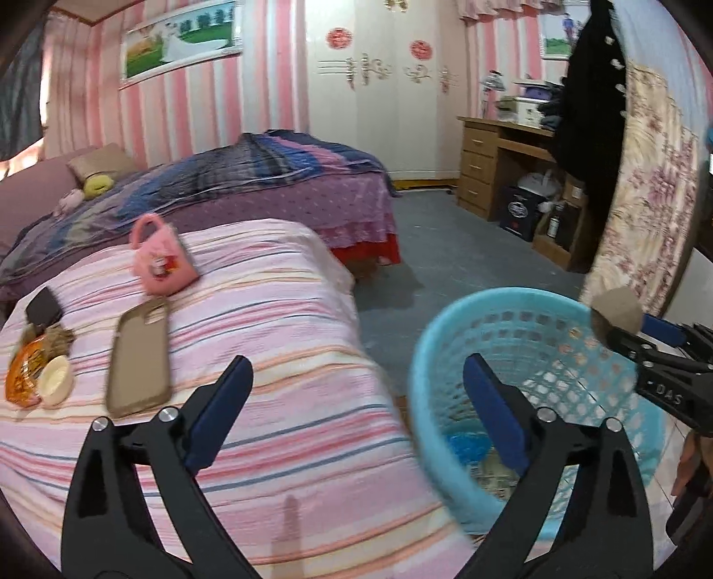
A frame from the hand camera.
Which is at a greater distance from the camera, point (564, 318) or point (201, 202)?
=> point (201, 202)
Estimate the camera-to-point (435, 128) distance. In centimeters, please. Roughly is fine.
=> about 222 centimeters
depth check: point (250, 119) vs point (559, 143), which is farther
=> point (250, 119)
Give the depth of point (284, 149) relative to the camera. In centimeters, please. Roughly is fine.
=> about 114 centimeters
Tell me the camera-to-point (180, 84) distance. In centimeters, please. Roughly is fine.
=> about 171 centimeters
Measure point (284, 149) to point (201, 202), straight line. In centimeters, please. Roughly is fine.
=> about 57 centimeters
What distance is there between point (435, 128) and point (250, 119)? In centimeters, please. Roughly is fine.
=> about 178 centimeters
